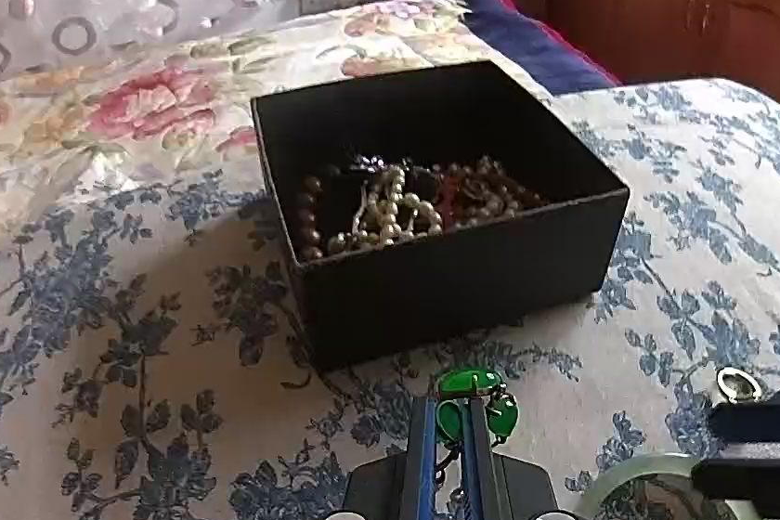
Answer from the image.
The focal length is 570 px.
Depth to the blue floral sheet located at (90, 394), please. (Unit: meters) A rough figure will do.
0.20 meters
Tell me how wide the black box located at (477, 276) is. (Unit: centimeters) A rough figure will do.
14 centimeters
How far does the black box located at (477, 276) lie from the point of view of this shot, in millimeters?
205 millimeters
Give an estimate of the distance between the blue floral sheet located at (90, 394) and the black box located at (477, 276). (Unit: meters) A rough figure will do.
0.16 meters
